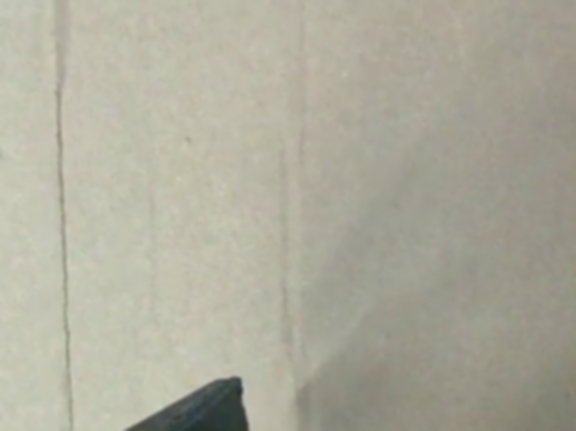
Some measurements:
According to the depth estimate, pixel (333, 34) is 16.4 cm from the camera.
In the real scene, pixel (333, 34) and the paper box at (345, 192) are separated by 2.8 cm, point to point.
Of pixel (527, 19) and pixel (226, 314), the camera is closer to pixel (527, 19).
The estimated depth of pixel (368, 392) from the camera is 16.1 cm.
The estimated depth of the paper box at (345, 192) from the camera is 16.3 cm.
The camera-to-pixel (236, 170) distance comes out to 17.2 cm.
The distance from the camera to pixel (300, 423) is 16.7 cm.
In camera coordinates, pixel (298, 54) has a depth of 16.7 cm.
